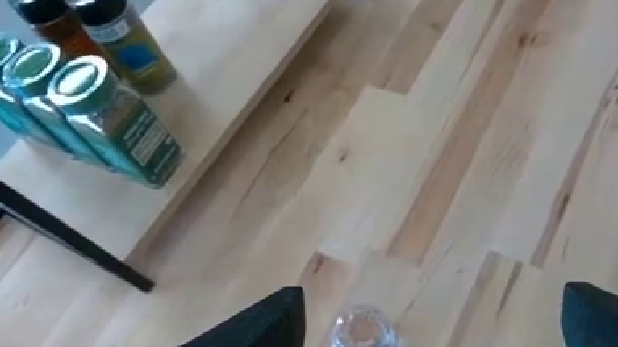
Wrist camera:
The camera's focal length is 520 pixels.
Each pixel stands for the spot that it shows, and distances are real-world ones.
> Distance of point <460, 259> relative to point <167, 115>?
29.9 cm
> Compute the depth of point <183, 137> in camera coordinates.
49.0 cm
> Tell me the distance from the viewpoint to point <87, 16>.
45.9 cm
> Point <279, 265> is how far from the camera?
43.9 cm
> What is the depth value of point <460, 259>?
39.6 cm
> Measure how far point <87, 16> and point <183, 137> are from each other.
11.9 cm
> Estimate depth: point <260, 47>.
53.3 cm
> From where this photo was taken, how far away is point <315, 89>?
54.5 cm
